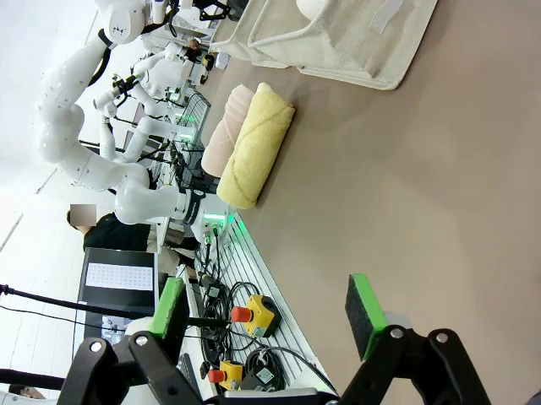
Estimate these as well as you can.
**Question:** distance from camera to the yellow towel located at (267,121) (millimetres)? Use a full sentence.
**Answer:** The distance between the lens and the yellow towel located at (267,121) is 503 mm.

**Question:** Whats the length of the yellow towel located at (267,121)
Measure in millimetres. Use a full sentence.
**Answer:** Based on the photo, the length of the yellow towel located at (267,121) is estimated at 217 mm.

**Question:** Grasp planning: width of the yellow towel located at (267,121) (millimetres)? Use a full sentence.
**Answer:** Edge to edge, the yellow towel located at (267,121) spans 73 mm.

